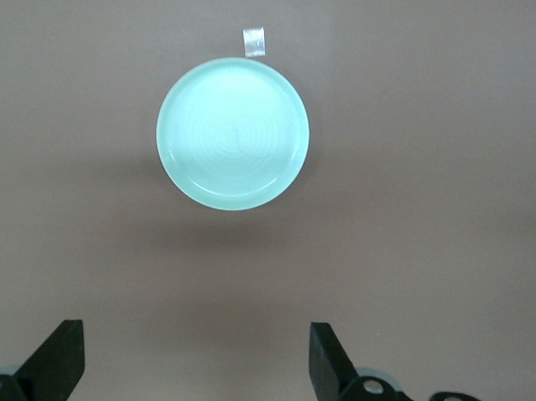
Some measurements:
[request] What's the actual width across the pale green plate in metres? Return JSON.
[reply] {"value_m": 0.184}
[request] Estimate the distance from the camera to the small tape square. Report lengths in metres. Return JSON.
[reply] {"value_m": 0.450}
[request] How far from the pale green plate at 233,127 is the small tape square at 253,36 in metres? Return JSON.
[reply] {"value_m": 0.110}
